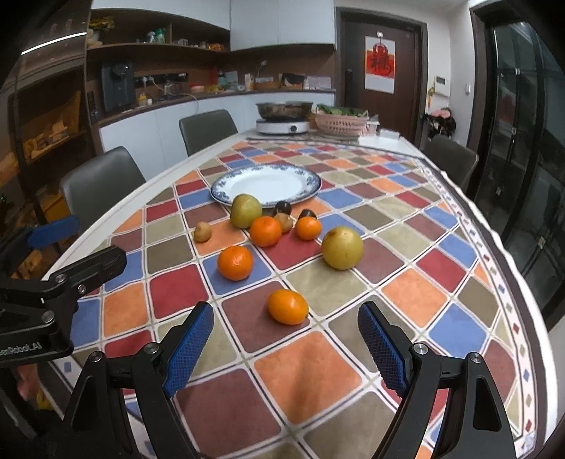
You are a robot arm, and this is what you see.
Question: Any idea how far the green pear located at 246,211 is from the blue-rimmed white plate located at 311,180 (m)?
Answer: The vector from the green pear located at 246,211 to the blue-rimmed white plate located at 311,180 has a length of 0.191m.

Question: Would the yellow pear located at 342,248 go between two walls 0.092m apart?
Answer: Yes.

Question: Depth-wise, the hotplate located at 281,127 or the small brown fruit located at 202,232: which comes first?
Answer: Checking the hotplate located at 281,127 against the small brown fruit located at 202,232, the one with less depth is the small brown fruit.

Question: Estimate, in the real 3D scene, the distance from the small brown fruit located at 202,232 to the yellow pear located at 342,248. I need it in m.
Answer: As the crow flies, the small brown fruit located at 202,232 to the yellow pear located at 342,248 is 0.183m.

